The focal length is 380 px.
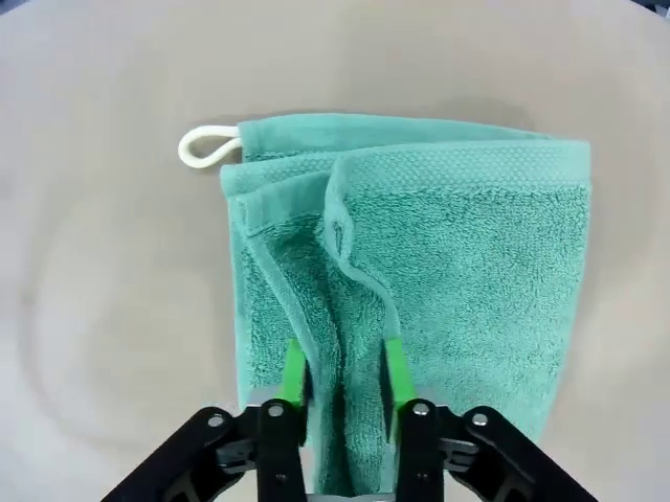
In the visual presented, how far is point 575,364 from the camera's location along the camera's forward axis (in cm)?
20.0

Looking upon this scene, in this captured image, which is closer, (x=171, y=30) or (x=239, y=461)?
(x=239, y=461)

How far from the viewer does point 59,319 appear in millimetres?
211

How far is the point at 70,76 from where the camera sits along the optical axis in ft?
0.54

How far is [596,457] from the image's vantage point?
224 mm

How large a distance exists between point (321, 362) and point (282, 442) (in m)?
0.06

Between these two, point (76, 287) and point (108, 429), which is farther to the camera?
point (108, 429)

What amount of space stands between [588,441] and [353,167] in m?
0.27

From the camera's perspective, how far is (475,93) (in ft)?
0.53

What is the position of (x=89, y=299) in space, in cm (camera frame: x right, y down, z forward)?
(-15.7, 2.5, 20.5)

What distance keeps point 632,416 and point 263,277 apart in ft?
0.96

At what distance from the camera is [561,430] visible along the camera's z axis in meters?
0.22

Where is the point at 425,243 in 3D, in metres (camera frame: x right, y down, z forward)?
(0.036, -0.007, 0.152)

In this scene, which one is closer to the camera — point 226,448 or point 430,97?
point 226,448

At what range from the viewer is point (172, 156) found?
0.18m

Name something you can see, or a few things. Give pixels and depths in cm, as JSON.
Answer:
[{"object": "towel", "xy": [471, 263], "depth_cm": 15.2}]

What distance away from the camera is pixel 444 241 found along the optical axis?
0.15 m

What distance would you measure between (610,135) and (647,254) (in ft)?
0.26
